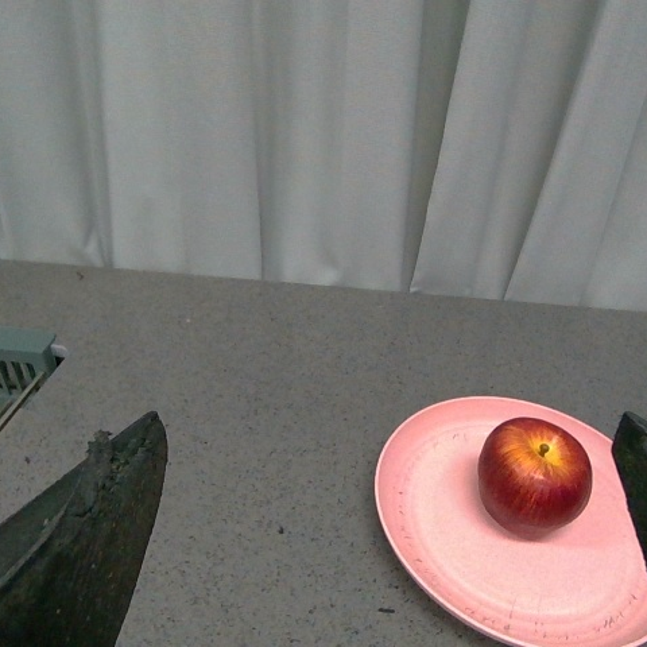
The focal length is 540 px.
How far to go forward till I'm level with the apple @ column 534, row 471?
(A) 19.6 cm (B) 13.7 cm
A
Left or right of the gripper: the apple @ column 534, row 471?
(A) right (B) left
A
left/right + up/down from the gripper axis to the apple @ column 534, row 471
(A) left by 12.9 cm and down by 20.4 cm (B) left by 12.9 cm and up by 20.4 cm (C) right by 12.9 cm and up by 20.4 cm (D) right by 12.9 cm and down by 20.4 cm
D
